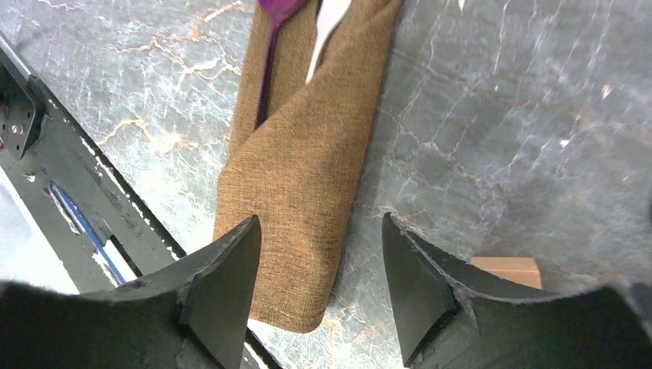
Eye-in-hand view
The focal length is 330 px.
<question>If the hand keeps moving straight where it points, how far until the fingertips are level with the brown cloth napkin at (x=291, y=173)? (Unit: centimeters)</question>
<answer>3.0 cm</answer>
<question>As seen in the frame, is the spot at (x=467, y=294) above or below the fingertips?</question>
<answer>below</answer>
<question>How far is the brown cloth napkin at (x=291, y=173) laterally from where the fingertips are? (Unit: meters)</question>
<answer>0.015 m left</answer>
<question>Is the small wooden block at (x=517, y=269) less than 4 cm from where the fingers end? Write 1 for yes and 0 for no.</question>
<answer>0</answer>
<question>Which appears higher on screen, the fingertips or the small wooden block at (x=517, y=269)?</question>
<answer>the fingertips</answer>
